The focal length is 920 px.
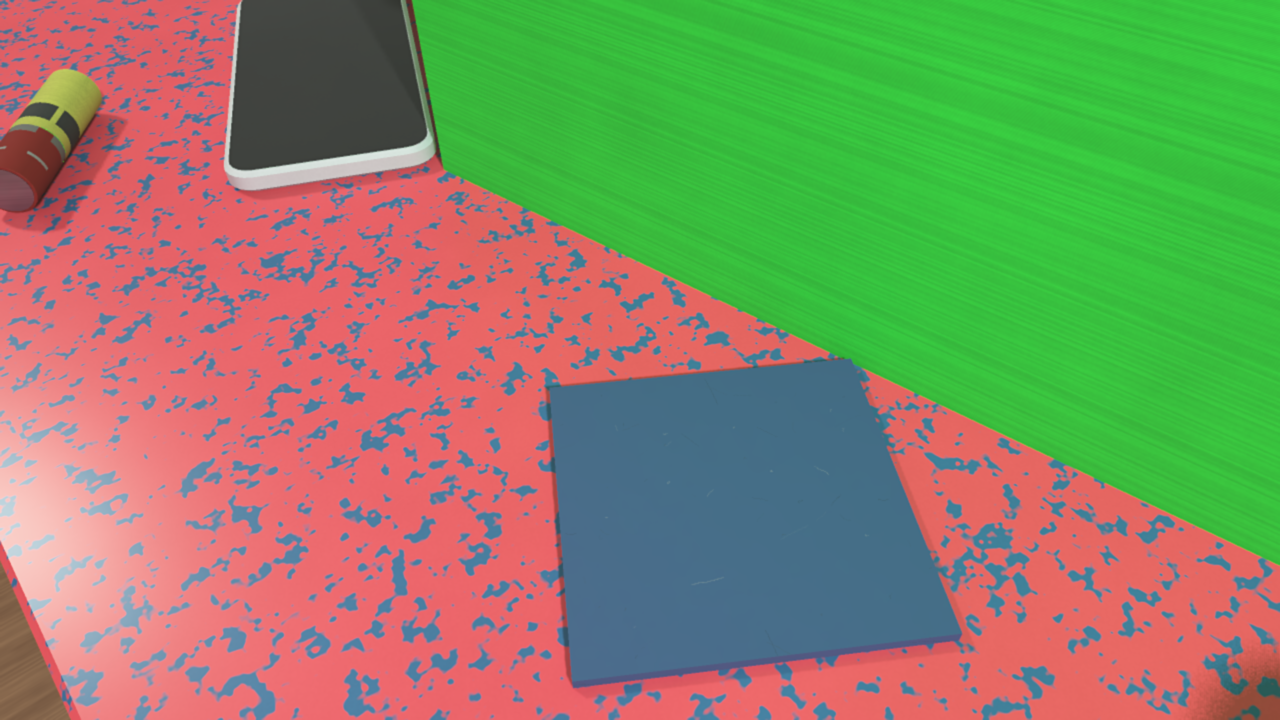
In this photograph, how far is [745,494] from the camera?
0.221 metres

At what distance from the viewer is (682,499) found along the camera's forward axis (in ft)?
0.722

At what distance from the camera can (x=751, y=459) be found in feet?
0.750

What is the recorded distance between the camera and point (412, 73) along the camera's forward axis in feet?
1.172

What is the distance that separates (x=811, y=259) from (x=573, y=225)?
88mm

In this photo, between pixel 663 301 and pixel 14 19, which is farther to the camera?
pixel 14 19

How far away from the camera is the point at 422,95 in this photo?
34.6 centimetres

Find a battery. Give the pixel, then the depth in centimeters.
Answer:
(44,137), 31.4 centimeters

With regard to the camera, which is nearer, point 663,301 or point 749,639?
point 749,639

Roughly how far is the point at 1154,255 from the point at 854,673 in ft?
0.344

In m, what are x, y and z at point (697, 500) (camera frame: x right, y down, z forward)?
(0.014, 0.034, 0.220)

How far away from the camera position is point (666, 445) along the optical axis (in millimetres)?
232

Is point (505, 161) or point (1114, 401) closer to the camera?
point (1114, 401)

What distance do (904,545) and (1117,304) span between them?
2.74 inches

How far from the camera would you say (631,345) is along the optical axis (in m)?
0.262

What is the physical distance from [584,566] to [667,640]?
2.6cm

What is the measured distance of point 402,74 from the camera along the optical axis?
1.170 feet

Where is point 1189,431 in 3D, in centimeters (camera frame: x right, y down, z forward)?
(12.2, 1.6, 20.4)
